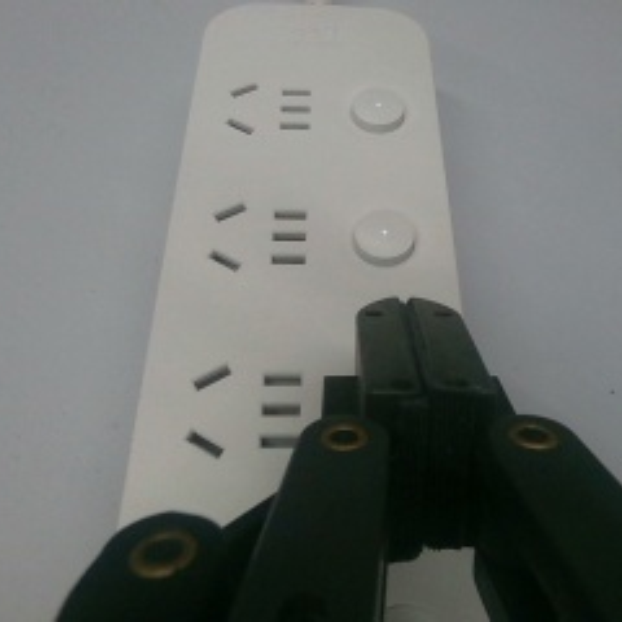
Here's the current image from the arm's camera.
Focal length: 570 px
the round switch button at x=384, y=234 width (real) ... 1.5 cm
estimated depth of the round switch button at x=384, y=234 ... 13.2 cm
